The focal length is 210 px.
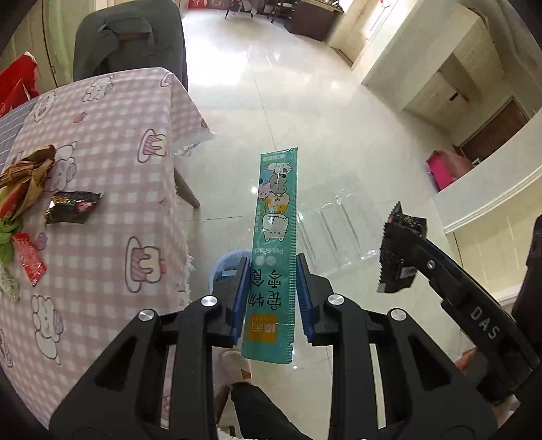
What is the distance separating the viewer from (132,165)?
201 mm

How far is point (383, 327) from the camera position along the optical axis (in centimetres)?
6.2

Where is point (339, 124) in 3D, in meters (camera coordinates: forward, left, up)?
(1.545, -0.547, 0.689)

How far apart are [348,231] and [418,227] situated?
41.37 inches

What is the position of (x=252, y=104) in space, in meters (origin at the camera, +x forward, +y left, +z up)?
(1.360, 0.137, 0.747)

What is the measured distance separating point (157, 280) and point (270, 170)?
5.60 inches

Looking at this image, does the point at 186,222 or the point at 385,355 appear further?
the point at 186,222

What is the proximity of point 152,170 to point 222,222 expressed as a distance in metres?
0.754

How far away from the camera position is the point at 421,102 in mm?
2137

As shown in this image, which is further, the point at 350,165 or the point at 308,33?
the point at 308,33

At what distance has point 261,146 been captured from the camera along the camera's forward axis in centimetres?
120.3

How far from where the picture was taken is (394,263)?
12.6 centimetres

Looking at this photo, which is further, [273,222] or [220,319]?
[273,222]

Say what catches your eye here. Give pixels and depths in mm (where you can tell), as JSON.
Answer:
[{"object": "blue bin", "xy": [221, 267], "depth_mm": 672}, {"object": "black wrapper", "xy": [396, 257], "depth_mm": 125}, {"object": "pink checked cloth", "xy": [101, 142], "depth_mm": 197}, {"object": "dark wrapper", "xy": [72, 206]}, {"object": "long teal pet-snack sachet", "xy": [276, 217], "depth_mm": 132}, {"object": "brown wrapper", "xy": [30, 173]}]

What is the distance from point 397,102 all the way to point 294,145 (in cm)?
228.2

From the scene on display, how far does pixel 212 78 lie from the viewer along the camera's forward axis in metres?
1.399

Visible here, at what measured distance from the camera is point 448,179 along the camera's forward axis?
1460 millimetres

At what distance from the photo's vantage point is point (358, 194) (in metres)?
1.269
